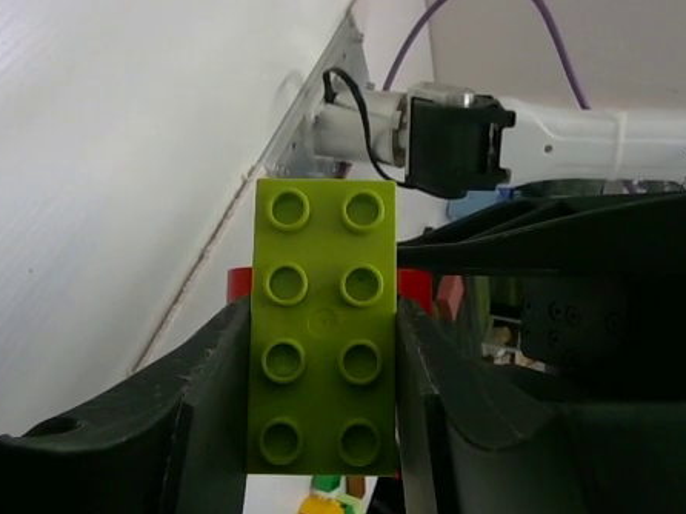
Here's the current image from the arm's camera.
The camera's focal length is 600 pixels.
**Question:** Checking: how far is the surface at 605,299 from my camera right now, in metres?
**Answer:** 0.195 metres

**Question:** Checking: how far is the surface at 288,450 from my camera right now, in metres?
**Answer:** 0.127 metres

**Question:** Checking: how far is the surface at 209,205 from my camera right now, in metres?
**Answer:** 0.421 metres

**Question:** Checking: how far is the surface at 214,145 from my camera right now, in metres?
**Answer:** 0.415 metres

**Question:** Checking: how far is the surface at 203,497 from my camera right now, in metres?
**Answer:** 0.090 metres

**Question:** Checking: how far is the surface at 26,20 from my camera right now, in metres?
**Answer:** 0.269 metres

